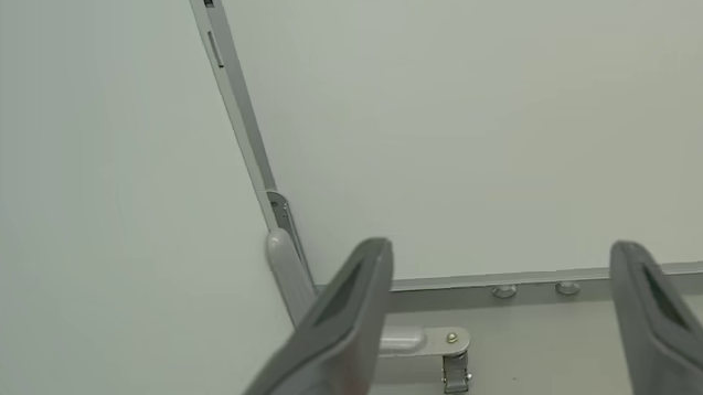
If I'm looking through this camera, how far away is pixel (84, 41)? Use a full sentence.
From the viewpoint of this photo, pixel (84, 41) is 0.388 metres away.

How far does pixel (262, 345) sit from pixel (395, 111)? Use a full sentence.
The straight-line distance between pixel (395, 111) and pixel (262, 345) is 0.299 metres.

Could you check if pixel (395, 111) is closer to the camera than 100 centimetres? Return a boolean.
True

